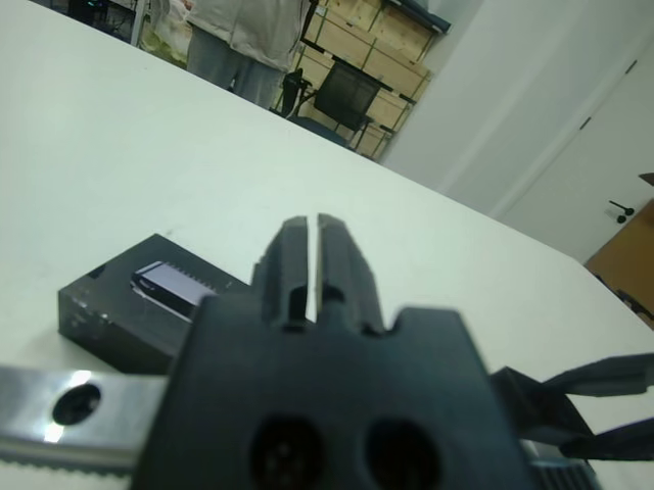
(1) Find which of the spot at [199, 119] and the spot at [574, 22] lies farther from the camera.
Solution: The spot at [574, 22]
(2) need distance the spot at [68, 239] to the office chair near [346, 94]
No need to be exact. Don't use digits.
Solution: One hundred eighty-nine centimetres
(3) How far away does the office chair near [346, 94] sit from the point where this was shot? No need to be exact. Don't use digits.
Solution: One hundred seventy-eight centimetres
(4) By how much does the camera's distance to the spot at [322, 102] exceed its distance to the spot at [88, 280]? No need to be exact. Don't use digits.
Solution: One hundred seventy centimetres
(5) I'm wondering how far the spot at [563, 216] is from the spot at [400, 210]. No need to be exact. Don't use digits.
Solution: One hundred eighty-seven centimetres
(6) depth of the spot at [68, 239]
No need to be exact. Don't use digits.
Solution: Fifteen centimetres
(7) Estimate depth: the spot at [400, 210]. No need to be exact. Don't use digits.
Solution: Forty-three centimetres
